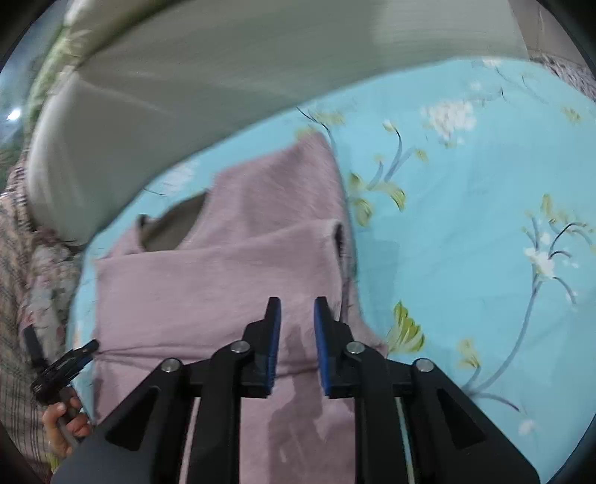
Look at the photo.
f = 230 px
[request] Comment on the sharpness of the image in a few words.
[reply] Somewhat soft and slightly blurry.
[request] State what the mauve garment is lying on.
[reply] The mauve garment is lying on a light blue cloth with a floral pattern.
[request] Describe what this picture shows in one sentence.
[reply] A wrist or hand-held camera looks past two black gripper fingers at a mauve garment lying on a light blue floral cloth, with a hand holding another black device at the left edge.
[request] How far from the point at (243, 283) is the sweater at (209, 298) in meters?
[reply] About 0.035 meters
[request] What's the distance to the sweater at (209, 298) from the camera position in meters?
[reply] About 0.178 meters
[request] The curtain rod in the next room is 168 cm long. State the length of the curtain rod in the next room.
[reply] The curtain rod in the next room is 168 cm long.
